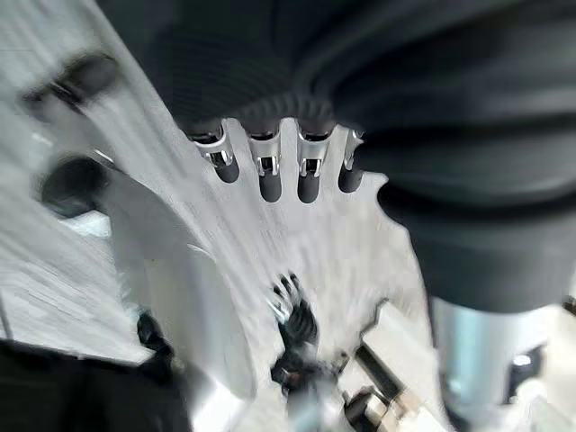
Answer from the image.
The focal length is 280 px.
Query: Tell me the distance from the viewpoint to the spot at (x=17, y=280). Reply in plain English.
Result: 705 mm from the camera.
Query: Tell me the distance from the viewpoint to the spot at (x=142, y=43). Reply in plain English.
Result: 93 mm from the camera.
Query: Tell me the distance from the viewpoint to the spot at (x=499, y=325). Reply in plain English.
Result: 84 mm from the camera.
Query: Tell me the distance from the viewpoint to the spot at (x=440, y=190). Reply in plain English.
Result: 63 mm from the camera.
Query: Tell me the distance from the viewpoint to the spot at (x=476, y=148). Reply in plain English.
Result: 48 mm from the camera.
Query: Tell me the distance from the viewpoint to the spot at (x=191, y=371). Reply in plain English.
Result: 203 mm from the camera.
